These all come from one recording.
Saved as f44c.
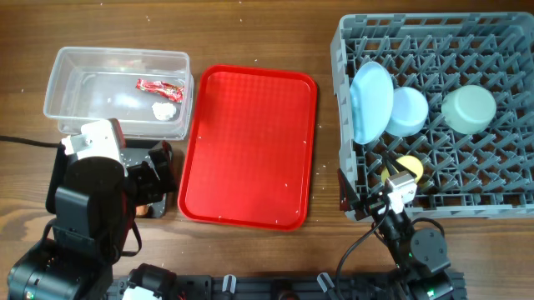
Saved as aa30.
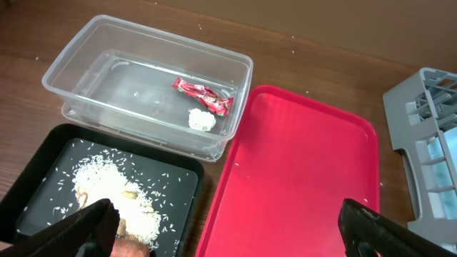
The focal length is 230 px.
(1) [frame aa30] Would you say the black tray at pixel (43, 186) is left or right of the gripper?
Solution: Left.
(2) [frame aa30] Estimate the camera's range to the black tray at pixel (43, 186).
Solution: 37.7 centimeters.
